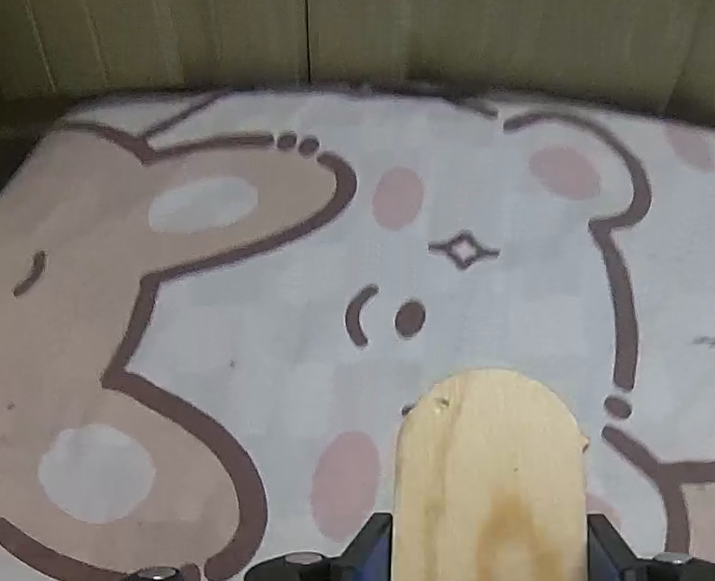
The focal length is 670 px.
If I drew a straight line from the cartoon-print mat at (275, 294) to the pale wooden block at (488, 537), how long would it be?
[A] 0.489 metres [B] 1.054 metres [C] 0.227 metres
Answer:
C
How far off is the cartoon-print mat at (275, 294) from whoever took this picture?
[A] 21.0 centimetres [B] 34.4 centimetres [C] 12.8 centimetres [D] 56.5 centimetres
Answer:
B
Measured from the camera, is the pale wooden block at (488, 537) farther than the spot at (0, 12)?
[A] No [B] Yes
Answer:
A
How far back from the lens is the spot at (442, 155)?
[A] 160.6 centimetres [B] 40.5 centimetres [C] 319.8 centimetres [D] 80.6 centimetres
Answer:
B
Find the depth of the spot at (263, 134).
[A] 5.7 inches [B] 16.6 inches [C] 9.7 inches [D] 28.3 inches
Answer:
B
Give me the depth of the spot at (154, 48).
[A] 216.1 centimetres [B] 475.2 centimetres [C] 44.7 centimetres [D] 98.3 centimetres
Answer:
C
